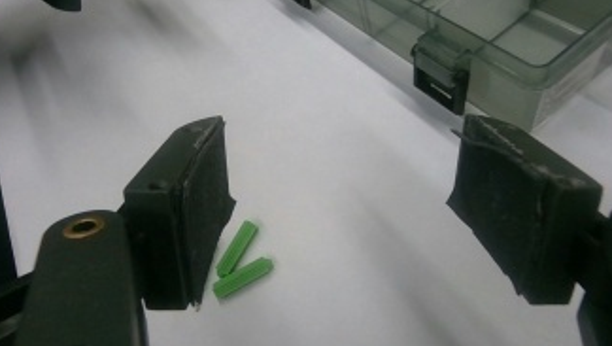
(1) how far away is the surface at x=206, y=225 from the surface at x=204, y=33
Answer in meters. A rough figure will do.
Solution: 0.21 meters
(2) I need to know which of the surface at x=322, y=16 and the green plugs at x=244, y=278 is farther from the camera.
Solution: the surface at x=322, y=16
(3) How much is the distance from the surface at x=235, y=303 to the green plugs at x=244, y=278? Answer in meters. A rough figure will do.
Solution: 0.01 meters
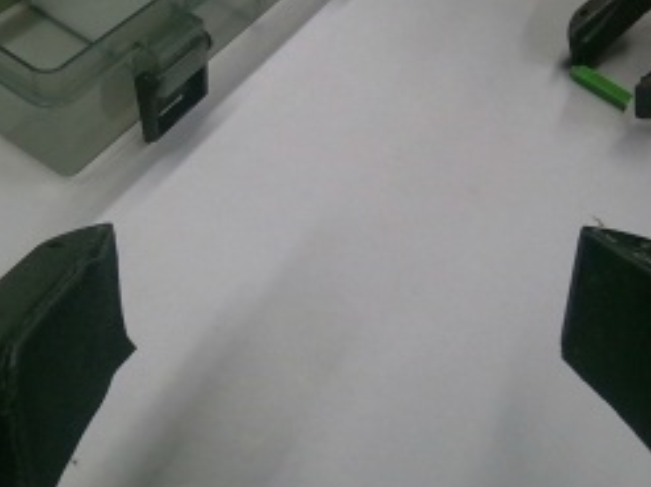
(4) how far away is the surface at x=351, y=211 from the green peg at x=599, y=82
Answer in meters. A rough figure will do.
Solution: 0.13 meters
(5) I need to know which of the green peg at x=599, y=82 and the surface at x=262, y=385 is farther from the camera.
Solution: the green peg at x=599, y=82
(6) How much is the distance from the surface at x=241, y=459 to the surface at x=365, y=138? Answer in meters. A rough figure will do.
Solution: 0.11 meters
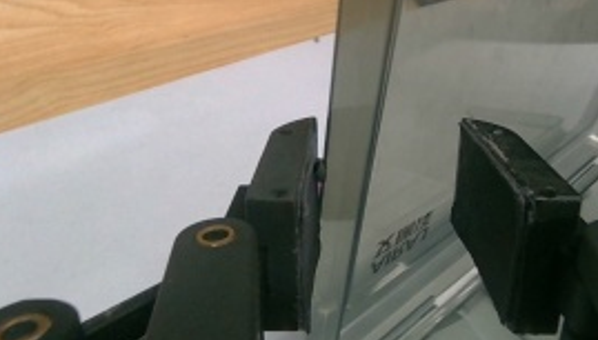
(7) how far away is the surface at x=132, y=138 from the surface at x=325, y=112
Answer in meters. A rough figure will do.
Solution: 0.09 meters
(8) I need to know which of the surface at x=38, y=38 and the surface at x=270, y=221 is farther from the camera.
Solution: the surface at x=38, y=38
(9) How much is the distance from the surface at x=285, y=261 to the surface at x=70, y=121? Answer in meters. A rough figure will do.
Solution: 0.16 meters
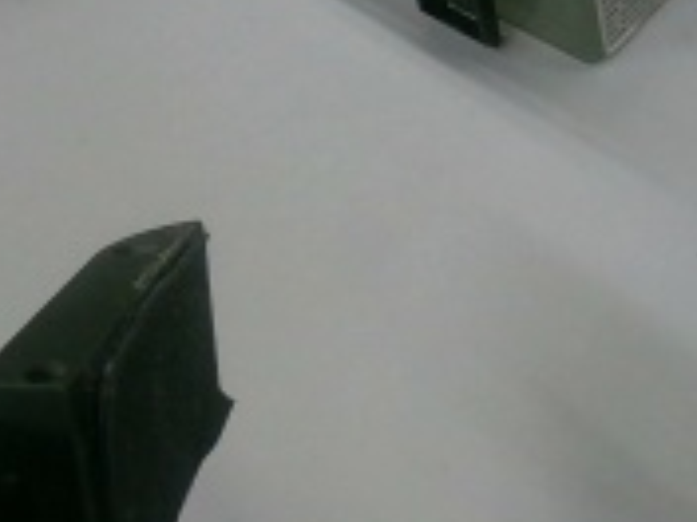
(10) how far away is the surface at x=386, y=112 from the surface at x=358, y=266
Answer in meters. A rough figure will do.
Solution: 0.05 meters
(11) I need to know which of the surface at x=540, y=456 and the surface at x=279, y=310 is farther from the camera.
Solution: the surface at x=279, y=310
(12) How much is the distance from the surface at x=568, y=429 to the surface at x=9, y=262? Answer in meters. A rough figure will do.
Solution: 0.16 meters
